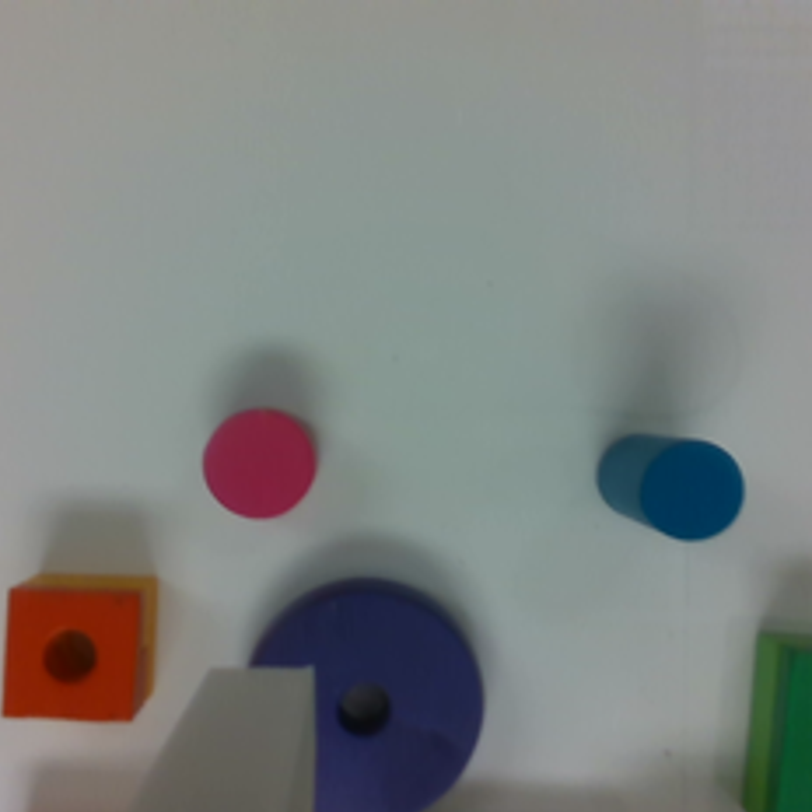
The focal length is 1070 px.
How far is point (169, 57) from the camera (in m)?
0.36
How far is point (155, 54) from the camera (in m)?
0.36
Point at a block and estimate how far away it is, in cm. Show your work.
Position in the image: (82, 631)
Edge pixels: (8, 647), (152, 647)
Span in the image = 152 - 8 = 144 px
True span ≈ 4.3 cm
Depth = focal length × true span / span in the image = 1070 × 4.3 / 144 = 32.0 cm
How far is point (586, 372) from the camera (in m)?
0.36
